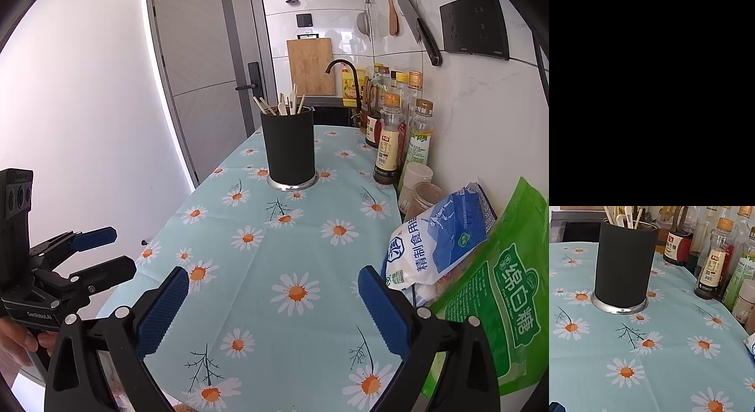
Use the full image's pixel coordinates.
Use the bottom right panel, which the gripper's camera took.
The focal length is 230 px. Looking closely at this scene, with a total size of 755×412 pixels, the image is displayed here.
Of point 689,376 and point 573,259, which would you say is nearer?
point 689,376

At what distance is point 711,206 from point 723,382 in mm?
486

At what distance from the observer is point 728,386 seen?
0.325 metres

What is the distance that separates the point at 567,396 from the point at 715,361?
0.238 metres

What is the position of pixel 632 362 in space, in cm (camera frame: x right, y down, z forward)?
(-2.9, 7.9, 33.7)

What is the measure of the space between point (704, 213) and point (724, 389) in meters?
0.500

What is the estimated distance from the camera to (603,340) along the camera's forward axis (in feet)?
1.212

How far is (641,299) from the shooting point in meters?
0.466

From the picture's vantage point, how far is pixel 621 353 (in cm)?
35.0

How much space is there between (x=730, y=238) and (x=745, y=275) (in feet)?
0.299

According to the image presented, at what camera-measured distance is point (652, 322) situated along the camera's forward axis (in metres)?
0.437

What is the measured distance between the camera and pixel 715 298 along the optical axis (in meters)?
0.567

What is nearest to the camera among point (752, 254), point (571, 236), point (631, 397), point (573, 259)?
point (631, 397)

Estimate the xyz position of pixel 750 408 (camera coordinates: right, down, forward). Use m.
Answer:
(0.144, 0.140, 0.293)

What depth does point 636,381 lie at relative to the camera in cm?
30.7

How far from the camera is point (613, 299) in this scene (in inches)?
17.18

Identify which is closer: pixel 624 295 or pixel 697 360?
pixel 697 360
